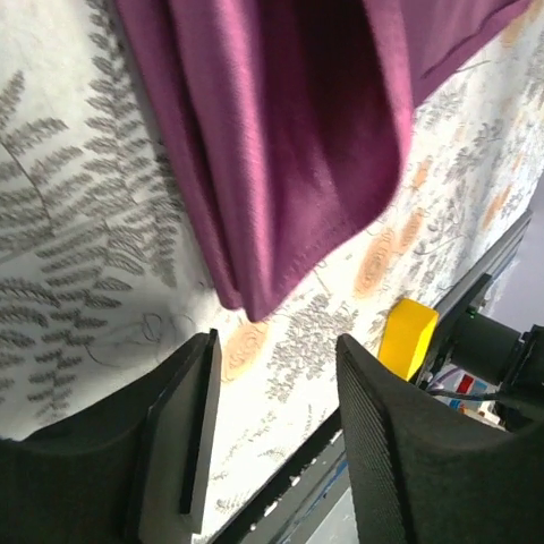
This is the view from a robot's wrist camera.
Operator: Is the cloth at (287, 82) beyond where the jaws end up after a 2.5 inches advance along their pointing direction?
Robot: no
